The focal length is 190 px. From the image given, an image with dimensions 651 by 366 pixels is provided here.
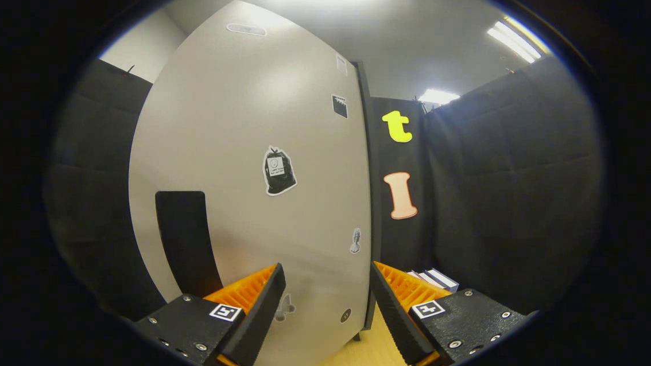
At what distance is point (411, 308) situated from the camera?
0.063m

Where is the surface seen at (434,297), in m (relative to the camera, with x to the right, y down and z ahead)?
(0.061, 0.073, 0.072)

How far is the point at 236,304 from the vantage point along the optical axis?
0.075m

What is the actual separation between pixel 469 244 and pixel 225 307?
108.7cm

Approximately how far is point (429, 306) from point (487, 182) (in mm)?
969

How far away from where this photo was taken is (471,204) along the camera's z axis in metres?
0.762

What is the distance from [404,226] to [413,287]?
1033 millimetres

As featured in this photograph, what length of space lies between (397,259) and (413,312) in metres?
1.099

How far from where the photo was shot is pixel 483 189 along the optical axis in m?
0.693

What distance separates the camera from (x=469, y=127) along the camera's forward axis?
773mm

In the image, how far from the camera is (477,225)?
2.312 ft

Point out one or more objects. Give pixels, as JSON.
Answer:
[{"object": "light wooden floor", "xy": [370, 357]}, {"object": "tall pale flat-panelled cabinet door", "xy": [244, 162]}]

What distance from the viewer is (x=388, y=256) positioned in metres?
0.991

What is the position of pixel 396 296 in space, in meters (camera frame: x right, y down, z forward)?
(0.041, 0.076, 0.085)

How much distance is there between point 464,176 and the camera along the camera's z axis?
2.704ft

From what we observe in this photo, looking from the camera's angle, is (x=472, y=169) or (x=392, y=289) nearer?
(x=392, y=289)
